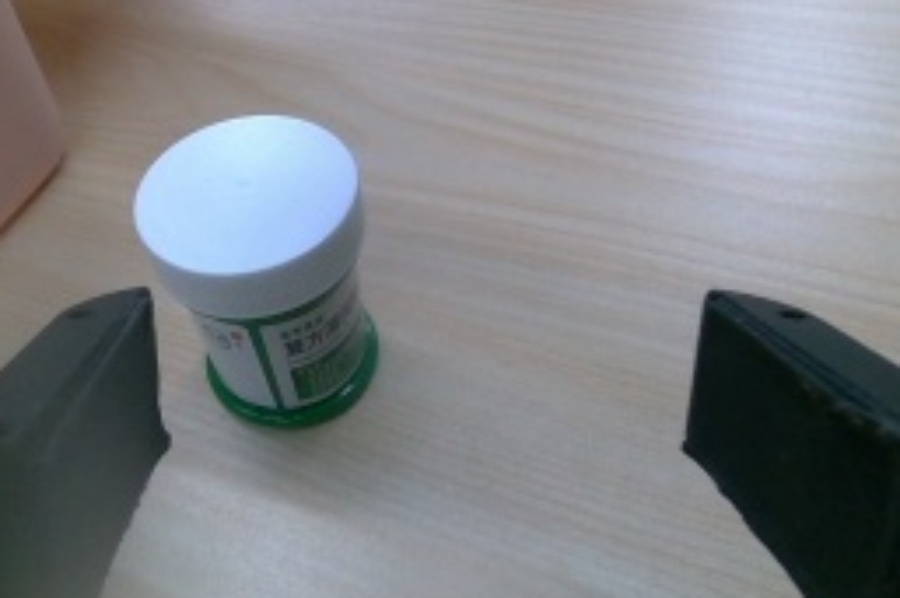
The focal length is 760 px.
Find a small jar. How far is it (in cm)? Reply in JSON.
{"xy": [250, 190], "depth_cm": 13.4}
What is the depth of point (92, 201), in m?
0.22
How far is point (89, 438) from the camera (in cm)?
7.7
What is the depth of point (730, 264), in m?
0.18
